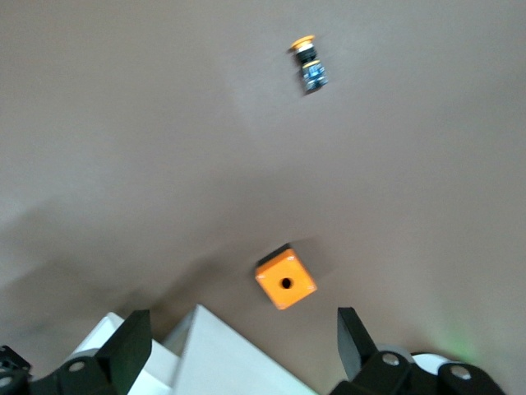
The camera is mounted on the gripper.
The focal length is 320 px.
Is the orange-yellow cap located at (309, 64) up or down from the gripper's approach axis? up
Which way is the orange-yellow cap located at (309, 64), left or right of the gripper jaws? right
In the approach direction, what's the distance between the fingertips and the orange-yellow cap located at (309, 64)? 35 centimetres
